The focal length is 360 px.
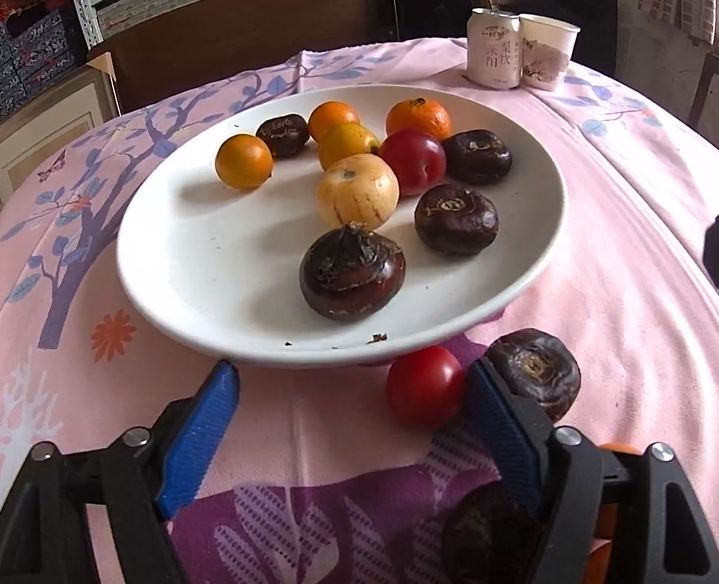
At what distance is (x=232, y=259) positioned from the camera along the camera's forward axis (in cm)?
18.5

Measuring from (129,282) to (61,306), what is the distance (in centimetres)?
10.9

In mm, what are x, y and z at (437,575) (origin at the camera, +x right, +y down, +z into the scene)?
(27, 98, 93)

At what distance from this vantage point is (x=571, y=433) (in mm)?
72

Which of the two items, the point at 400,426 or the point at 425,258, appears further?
the point at 425,258

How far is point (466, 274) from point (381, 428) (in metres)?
0.078

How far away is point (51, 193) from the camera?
299 mm

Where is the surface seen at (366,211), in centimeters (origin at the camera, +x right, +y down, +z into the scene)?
(0.3, -3.7, 16.3)

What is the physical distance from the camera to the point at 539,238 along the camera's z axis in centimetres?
14.2

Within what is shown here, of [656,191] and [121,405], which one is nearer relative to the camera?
[121,405]

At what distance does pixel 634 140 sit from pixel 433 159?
0.792ft

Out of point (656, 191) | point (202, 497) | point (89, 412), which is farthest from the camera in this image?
point (656, 191)

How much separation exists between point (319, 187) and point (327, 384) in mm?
94

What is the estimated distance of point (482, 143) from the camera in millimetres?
200

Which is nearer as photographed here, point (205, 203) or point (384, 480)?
point (384, 480)

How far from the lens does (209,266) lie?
0.595ft

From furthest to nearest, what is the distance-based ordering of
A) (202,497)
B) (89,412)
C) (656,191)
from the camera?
(656,191) > (89,412) > (202,497)

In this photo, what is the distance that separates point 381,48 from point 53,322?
52.9 cm

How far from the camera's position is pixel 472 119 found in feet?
0.751

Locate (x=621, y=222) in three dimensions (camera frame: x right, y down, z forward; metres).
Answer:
(0.171, -0.042, 0.186)

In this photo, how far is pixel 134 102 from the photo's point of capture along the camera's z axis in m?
0.809

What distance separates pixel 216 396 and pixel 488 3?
2.806 metres

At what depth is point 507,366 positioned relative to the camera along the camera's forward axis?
113 millimetres
